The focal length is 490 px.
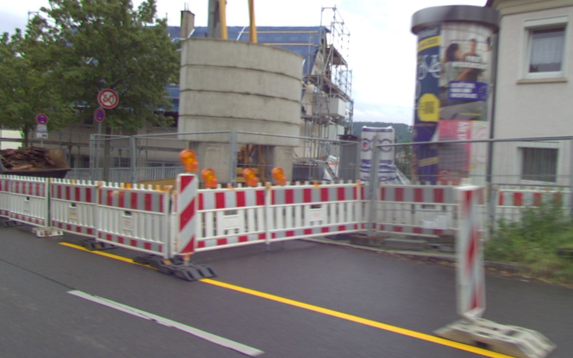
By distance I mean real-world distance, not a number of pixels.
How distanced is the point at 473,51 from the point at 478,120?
1166mm

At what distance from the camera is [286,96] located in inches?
491

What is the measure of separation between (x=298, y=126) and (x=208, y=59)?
3025 mm

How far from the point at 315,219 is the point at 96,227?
20.5 ft

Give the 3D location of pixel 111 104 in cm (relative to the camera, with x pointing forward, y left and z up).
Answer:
(1582, 550, 230)

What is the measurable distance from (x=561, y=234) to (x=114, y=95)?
13.3m

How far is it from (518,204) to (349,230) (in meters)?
3.19

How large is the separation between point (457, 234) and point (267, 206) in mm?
3240

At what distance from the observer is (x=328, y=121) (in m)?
26.4

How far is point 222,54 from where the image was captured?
11598 mm

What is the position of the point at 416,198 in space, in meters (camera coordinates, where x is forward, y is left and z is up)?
(8.80, -2.36, -0.34)

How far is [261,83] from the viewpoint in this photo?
11.9 m

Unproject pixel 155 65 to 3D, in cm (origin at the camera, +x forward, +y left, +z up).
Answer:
(1637, 429, 365)

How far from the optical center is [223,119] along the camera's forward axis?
11670 mm

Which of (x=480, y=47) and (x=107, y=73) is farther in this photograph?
(x=107, y=73)

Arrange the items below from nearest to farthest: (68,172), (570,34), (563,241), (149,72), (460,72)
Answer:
(563,241)
(570,34)
(68,172)
(149,72)
(460,72)

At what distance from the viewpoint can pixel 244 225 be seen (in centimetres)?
804

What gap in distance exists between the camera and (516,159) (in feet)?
40.1

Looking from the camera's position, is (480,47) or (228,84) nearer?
(480,47)

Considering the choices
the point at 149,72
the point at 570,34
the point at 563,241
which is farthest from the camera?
the point at 149,72

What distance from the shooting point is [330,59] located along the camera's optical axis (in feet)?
86.2

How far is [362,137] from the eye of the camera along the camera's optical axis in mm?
16892

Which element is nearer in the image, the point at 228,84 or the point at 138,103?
the point at 228,84
